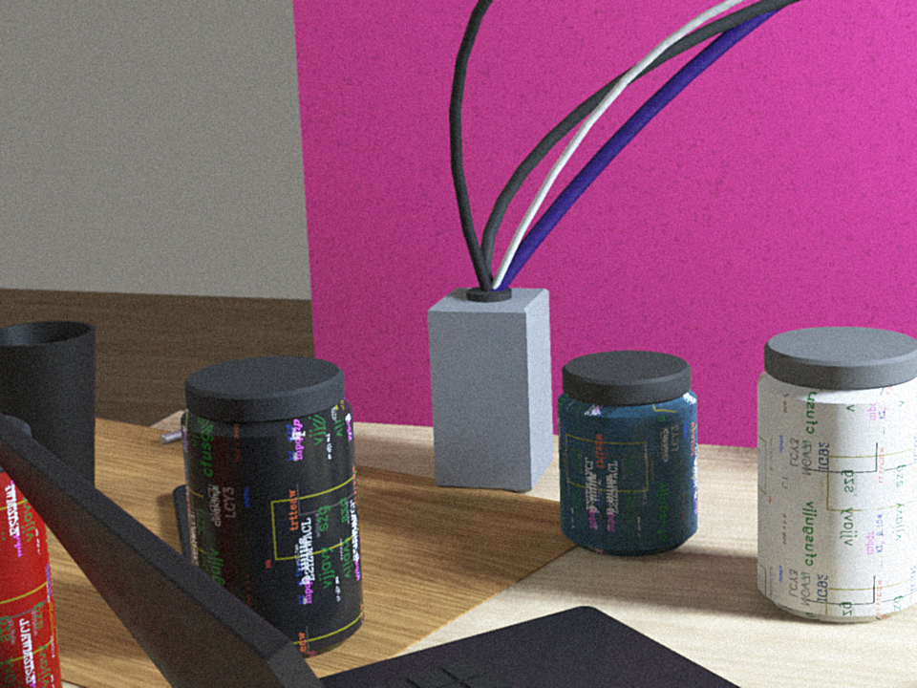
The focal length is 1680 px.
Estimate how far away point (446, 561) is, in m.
0.97
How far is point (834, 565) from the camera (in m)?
0.85
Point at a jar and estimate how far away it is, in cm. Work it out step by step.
Location: (277, 493)
Edges: (188, 513), (357, 503)
Size in pixels = √((357 − 188)² + (513 − 503)²) = 169 px
True size ≈ 8.4 cm
Depth = focal length × true size / size in pixels = 1680 × 8.4 / 169 = 83.5 cm
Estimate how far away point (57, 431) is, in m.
1.07
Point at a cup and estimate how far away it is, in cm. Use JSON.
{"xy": [53, 387], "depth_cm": 105.8}
